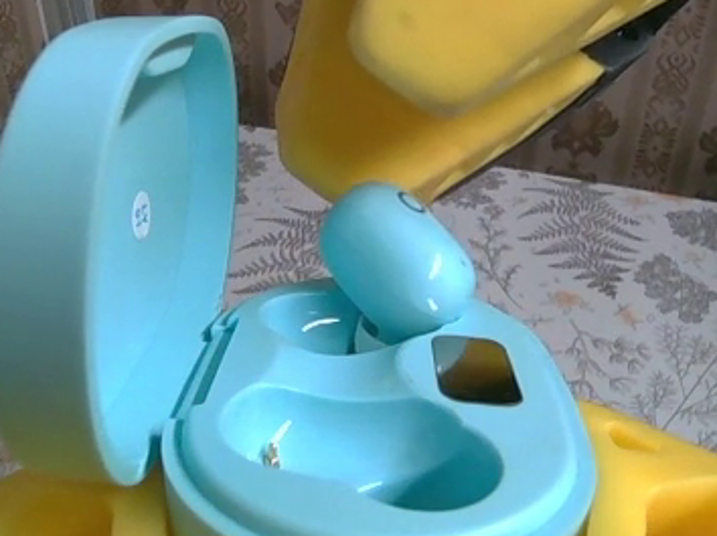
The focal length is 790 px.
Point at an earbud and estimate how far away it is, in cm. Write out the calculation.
Position in the image: (397, 259)
Edges: (343, 195), (445, 323)
Apparent size = √((445 - 343)² + (323 - 195)²) = 164 px
Real size ≈ 2.0 cm
Depth = focal length · real size / apparent size = 790 · 2.0 / 164 = 9.6 cm
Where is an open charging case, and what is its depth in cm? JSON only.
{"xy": [383, 506], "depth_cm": 6.2}
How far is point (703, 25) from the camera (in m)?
0.664
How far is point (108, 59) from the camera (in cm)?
6.5
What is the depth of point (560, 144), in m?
0.760
